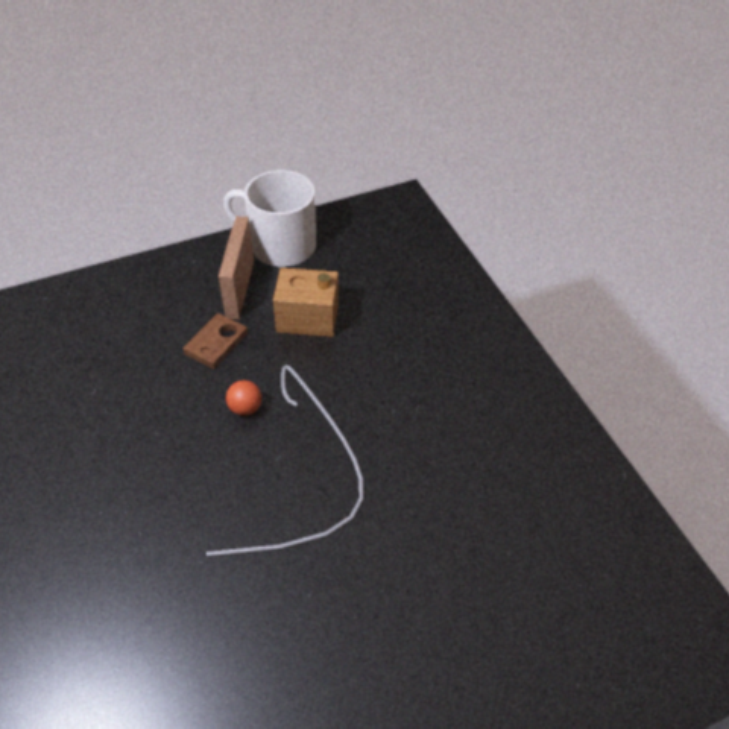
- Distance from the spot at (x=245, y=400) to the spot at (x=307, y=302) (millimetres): 147 mm
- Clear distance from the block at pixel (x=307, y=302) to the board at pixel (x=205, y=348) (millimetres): 36 mm
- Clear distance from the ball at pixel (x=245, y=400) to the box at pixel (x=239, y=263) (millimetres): 122 mm
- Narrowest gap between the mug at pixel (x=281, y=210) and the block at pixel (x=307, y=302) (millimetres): 63 mm
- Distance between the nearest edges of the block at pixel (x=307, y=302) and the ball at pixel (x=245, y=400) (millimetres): 103 mm
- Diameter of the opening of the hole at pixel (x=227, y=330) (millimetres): 23 mm
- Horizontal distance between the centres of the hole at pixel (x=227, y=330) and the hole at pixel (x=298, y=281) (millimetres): 97 mm
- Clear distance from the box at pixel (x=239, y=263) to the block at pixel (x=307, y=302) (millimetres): 51 mm
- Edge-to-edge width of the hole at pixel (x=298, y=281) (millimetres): 22 mm
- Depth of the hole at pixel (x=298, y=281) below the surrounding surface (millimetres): 6 mm
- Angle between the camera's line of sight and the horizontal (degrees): 50°
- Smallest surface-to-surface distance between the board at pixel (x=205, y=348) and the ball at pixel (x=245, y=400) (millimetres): 53 mm
